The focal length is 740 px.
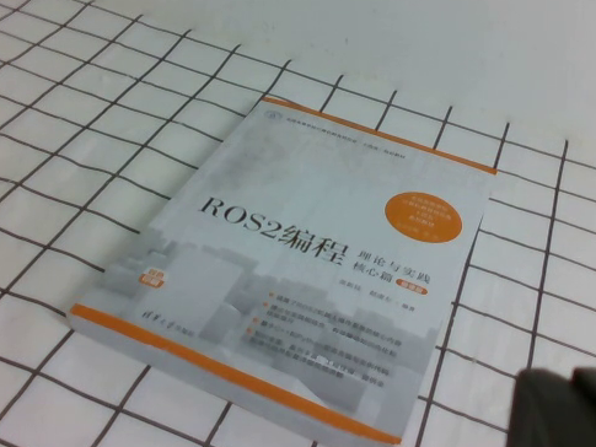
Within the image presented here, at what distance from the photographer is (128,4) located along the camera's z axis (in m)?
0.687

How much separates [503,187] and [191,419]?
31.4 centimetres

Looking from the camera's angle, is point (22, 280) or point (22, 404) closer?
point (22, 404)

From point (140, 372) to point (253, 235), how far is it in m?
0.117

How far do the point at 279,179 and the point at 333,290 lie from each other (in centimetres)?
10.8

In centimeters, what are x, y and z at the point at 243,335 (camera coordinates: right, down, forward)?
(-3.0, 6.2, 40.6)

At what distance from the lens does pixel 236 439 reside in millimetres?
376

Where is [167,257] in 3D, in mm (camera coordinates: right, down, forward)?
(-78, 20, 443)

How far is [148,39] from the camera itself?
2.153ft

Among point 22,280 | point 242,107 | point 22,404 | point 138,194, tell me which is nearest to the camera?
point 22,404

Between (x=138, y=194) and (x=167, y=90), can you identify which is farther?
(x=167, y=90)

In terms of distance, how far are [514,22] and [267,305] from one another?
12.58 inches

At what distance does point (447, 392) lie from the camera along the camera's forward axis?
42.2 cm

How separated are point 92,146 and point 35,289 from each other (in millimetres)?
141

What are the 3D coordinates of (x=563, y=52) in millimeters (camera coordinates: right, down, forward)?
(206, -133, 592)

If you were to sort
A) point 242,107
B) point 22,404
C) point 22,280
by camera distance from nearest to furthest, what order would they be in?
point 22,404, point 22,280, point 242,107

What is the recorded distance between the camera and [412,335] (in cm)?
42.3

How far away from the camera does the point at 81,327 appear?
1.328 feet

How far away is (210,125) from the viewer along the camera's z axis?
0.576 metres

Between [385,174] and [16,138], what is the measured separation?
264 millimetres

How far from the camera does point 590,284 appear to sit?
0.509m

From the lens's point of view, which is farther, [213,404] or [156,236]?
[156,236]

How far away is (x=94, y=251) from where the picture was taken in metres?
0.456
